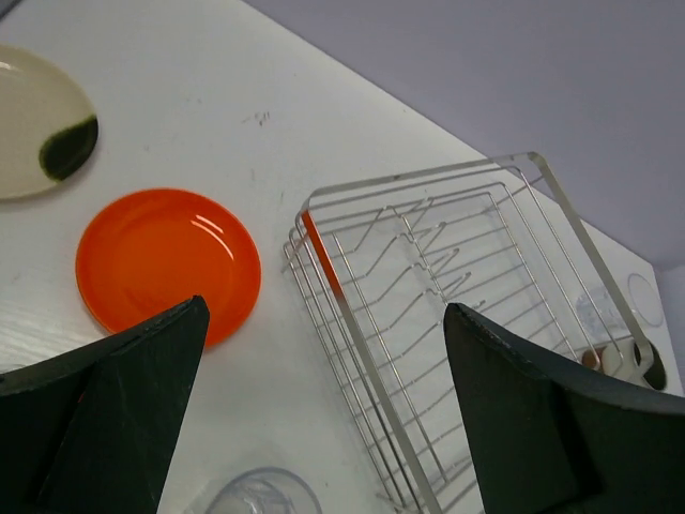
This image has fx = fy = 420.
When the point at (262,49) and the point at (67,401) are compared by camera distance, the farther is the point at (262,49).
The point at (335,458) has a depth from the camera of 38.4 centimeters.
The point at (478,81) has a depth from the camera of 59.2 centimeters.
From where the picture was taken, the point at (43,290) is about 31.9 centimeters away.
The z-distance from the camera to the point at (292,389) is 38.9 centimeters.
